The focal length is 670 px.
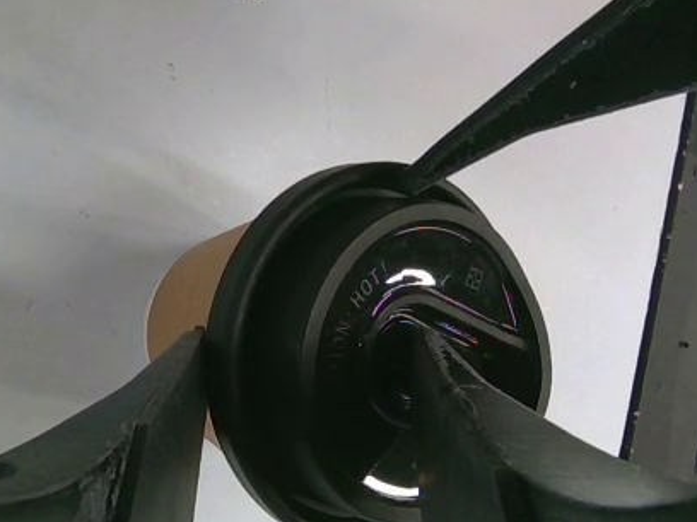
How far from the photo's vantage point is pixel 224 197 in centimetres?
23.0

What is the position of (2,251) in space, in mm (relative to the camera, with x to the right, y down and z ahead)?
(-101, -3, 189)

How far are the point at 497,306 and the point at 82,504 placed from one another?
110 mm

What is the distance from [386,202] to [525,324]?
46 millimetres

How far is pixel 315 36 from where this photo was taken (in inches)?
9.95

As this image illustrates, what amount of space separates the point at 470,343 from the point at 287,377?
46mm

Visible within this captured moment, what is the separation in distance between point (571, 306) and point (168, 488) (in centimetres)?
27.1

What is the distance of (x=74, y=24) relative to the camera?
0.664 feet

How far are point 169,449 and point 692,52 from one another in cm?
9.7

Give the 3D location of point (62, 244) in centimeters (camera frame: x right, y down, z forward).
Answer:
(-8.7, -0.5, 19.8)

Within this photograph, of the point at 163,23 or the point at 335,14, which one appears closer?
the point at 163,23

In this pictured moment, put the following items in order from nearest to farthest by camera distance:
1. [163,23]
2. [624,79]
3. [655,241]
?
[624,79]
[163,23]
[655,241]

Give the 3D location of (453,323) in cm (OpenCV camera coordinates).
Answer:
(2.3, 1.4, 14.6)

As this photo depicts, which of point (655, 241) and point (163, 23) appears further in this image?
point (655, 241)

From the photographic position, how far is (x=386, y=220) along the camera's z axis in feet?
0.442

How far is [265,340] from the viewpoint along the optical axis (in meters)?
0.126

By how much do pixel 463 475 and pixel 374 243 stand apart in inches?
2.12

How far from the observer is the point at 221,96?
0.230 m

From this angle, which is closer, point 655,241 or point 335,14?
point 335,14

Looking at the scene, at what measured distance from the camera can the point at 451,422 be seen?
0.100m

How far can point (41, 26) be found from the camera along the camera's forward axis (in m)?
0.197

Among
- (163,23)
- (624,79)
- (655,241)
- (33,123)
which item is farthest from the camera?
(655,241)

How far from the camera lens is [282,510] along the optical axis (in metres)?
0.131
